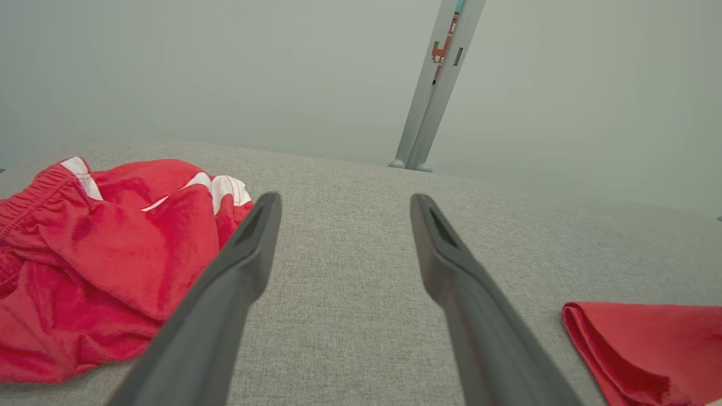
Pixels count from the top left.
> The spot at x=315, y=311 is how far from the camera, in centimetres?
It's about 22.1 cm away.
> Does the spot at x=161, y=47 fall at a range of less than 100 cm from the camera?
yes
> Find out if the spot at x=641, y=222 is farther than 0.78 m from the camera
no
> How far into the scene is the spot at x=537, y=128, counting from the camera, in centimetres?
Close to 75.0 cm.
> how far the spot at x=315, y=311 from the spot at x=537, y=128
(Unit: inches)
approx 28.4 in
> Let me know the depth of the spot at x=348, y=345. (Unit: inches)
It's 8.2 in away.
